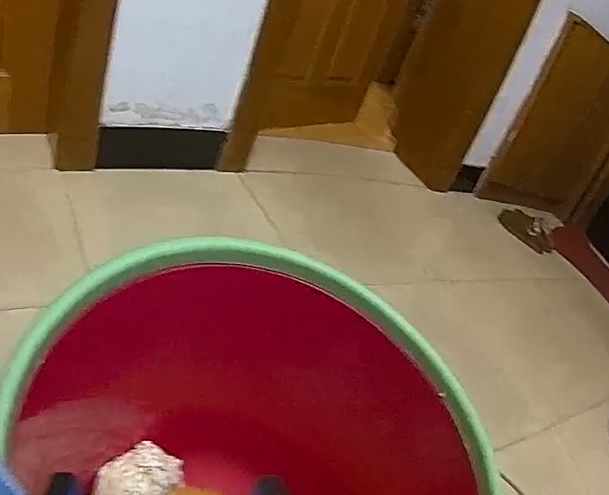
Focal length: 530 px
Query: depth from camera for pixel (243, 33)
Report lengths in cm. Number only.
Result: 124.3
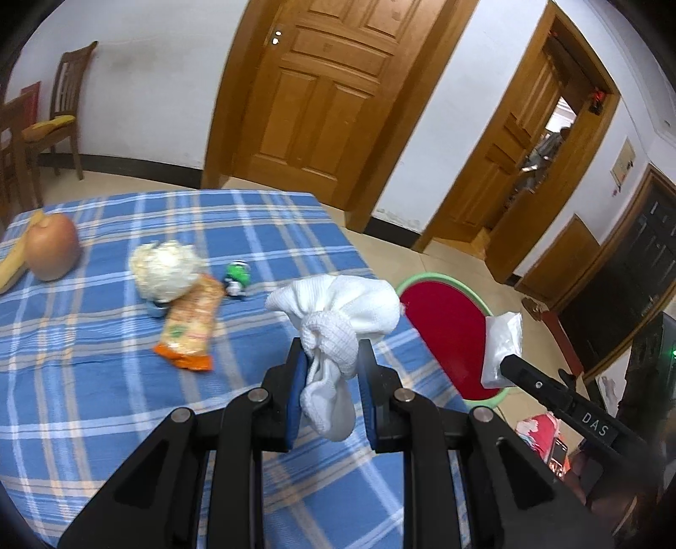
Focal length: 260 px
Query: depth from camera for pixel (538, 407)
Report lengths in cm. Number only.
Result: 100.9
